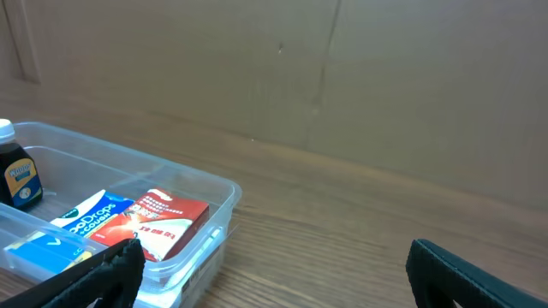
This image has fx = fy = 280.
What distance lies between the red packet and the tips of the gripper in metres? 0.200
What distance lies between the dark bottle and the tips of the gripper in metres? 0.407
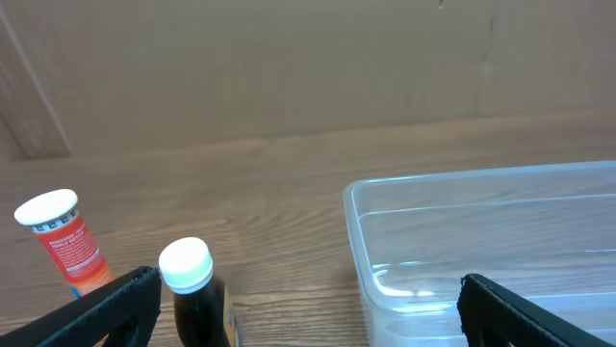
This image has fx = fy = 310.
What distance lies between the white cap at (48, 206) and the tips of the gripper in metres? 0.203
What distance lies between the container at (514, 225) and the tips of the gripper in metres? 0.283
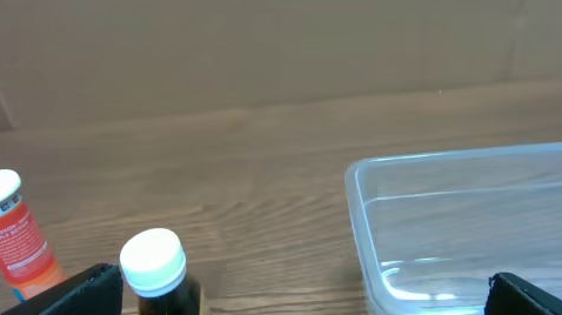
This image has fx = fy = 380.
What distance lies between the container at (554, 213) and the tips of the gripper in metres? 0.283
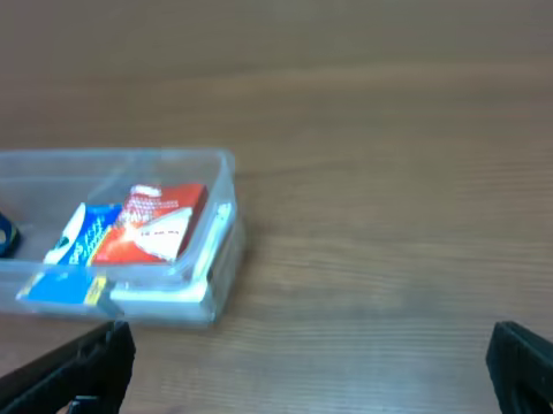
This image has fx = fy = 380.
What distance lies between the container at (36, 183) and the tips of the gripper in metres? 0.427
